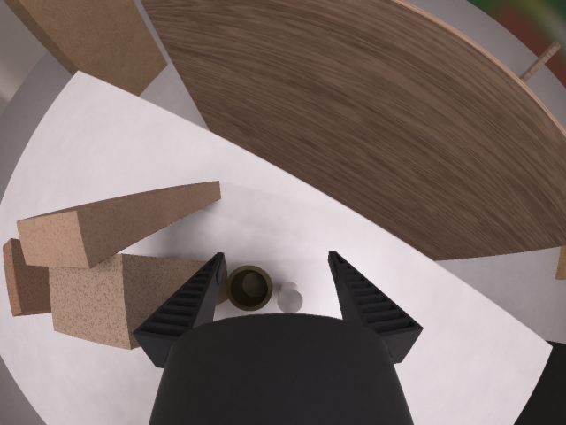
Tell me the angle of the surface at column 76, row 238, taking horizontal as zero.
22°
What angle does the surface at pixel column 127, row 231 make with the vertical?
0°
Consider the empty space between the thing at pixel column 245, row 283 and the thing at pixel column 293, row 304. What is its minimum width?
0.7 cm
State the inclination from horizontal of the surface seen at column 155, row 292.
90°
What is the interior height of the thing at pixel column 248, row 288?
4.3 cm
